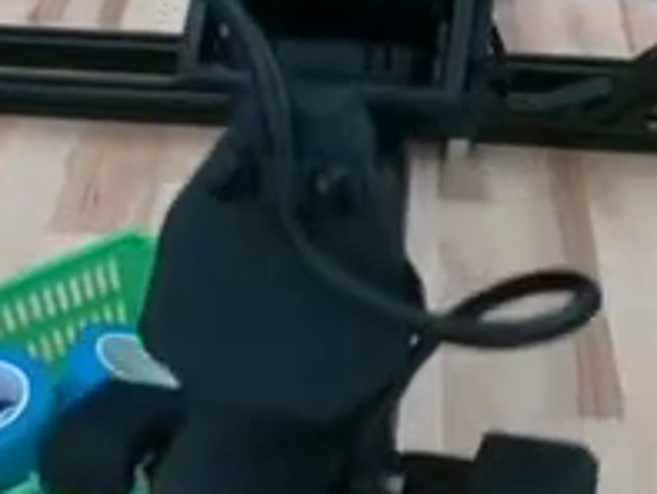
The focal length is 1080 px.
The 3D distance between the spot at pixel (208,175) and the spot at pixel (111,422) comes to 14.5cm.
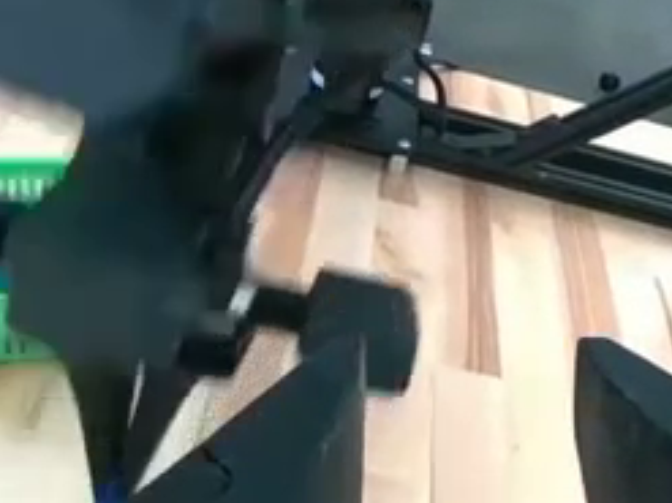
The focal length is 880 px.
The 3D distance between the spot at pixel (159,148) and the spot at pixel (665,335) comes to 45.8cm.
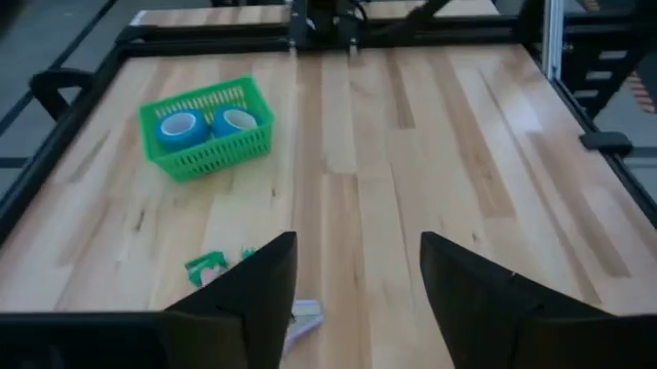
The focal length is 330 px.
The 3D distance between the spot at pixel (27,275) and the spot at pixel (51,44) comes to 286.0cm.
